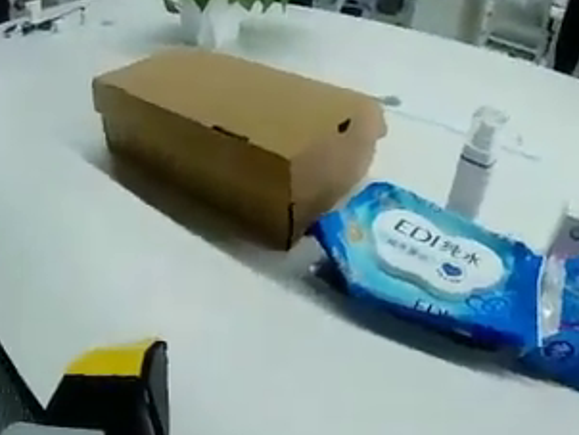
**Question:** Estimate the distance that separates the surface at (167, 31) and the surface at (422, 403).
**Answer:** 1010 mm

**Question:** what is distance of the surface at (392, 227) to the camera
**Answer:** 315 mm

**Question:** Depth of the surface at (532, 294) from the viewer?
**Answer:** 251 mm

**Question:** I'd like the distance from the camera to the surface at (378, 242).
**Answer:** 300 mm

**Question:** Depth of the surface at (167, 31) from the viewer?
**Answer:** 942 mm

**Question:** Where along the depth axis is the surface at (480, 39), counting from the camera?
**Answer:** 2752 mm

**Question:** In this image, is the surface at (443, 50) over 700 mm away from the camera?
**Answer:** yep

